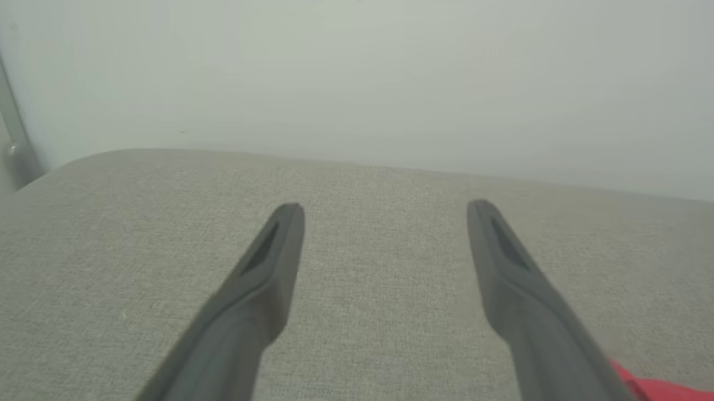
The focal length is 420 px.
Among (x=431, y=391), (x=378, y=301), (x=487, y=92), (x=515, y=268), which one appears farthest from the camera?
(x=487, y=92)

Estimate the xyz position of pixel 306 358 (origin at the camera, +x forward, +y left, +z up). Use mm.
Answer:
(249, 29, -91)

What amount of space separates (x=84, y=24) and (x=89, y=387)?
0.594 metres

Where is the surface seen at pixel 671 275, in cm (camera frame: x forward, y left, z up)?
(31.6, -26.0, -6.3)

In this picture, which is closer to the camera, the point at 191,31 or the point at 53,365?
the point at 53,365

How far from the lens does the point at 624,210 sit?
15.94 inches

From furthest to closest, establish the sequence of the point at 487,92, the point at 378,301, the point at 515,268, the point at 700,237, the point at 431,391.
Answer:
the point at 487,92
the point at 700,237
the point at 378,301
the point at 431,391
the point at 515,268

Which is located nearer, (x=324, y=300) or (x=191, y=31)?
(x=324, y=300)

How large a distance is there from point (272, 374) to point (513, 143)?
1.718 feet

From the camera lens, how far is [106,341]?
0.258m

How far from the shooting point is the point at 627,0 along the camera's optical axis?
50.8 cm

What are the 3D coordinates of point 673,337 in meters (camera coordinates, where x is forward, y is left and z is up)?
(0.262, -0.216, -0.095)

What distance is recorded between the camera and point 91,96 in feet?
2.282

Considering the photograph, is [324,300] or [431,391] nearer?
[431,391]

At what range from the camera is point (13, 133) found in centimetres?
73.0

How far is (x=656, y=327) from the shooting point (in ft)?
0.884

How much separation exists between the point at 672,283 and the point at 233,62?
606mm

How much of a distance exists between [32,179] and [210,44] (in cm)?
43.5

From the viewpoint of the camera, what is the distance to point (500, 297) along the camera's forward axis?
79 mm

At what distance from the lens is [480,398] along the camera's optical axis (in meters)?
0.228

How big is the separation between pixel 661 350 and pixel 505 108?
1.403 ft

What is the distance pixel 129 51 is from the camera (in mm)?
644

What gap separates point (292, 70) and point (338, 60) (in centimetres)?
7.1
